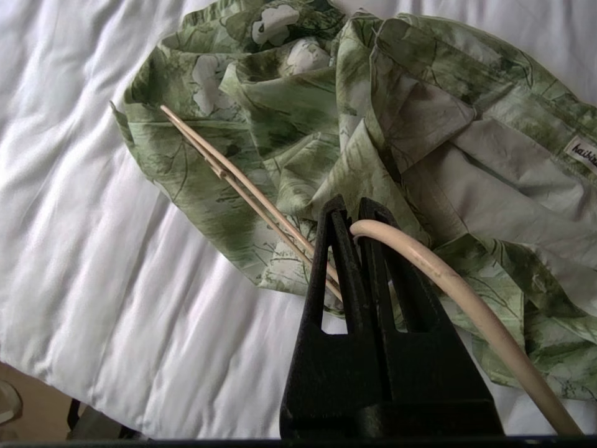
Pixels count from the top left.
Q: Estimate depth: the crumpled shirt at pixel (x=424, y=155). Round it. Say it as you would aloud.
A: Twelve inches.
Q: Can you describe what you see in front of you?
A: A crumpled green and white patterned garment lies on a white quilted surface. My black gripper reaches in from the bottom of the view, with a curved beige tube or cable beside it. A pair of thin, light wooden-looking sticks rests on the fabric.
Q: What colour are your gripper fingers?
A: My gripper fingers are black.
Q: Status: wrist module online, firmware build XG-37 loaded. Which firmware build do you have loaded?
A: Firmware build XG-37 is loaded.
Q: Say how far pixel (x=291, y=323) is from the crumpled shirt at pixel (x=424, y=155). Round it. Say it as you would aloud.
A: Eight inches.
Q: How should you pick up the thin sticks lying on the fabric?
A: I should grip them gently around the middle, taking care not to snap them or pinch the cloth underneath.
